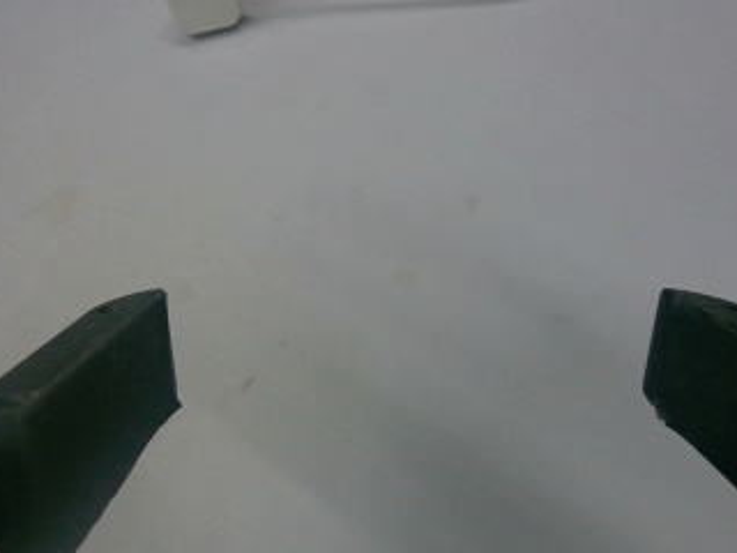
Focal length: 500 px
Measured from the camera, the spot at pixel column 210, row 282 is 202 mm away.
From where the picture was taken, the spot at pixel column 26, row 263 is about 217 mm away.
The spot at pixel column 130, row 157 is at a depth of 240 mm.
Along the camera's viewing axis, the spot at pixel column 127, row 256 is 213 mm out.
Taking depth into account, the spot at pixel column 130, row 157 and the spot at pixel column 618, row 252 are 221 mm apart.
Measured from the camera, the spot at pixel column 618, row 252 is 187 mm away.
Between the spot at pixel column 127, row 256 and the spot at pixel column 210, row 282, the distance is 42 mm.
The range from the camera to the spot at pixel column 185, row 385 is 182 mm.
